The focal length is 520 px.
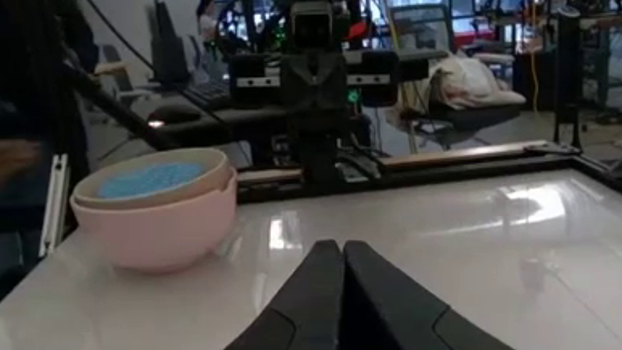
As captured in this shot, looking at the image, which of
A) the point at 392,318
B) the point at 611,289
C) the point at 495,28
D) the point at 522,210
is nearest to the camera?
the point at 392,318

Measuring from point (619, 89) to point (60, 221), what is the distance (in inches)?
154.31

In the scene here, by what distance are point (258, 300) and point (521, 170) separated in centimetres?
47.9

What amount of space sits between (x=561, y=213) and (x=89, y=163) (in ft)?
2.06

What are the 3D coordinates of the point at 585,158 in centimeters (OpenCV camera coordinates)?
(39.6, -2.3, 77.2)

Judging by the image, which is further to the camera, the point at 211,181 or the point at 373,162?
the point at 373,162

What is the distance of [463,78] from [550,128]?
1443 mm

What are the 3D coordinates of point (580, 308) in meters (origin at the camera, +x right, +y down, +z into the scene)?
(0.220, 0.109, 0.437)

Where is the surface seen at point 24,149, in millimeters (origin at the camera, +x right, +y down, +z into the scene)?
(-469, -42, 830)

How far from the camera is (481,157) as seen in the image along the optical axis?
2.781 feet

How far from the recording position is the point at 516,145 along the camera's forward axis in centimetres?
88.5

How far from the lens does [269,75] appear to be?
59.9cm

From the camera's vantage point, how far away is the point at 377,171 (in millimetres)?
798

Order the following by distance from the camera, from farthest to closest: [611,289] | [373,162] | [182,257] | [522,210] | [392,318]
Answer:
[373,162] > [522,210] > [182,257] > [611,289] > [392,318]

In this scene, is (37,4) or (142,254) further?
(37,4)

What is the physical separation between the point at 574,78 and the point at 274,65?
3052 mm

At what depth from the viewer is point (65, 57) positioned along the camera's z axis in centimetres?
70.5

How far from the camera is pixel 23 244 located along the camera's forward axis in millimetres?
815

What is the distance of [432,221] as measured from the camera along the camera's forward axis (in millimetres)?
640

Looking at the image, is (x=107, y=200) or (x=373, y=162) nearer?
(x=107, y=200)

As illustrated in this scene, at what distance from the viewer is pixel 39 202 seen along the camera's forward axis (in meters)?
0.82

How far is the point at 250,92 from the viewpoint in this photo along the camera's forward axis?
0.61 meters

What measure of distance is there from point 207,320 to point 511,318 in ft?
0.86
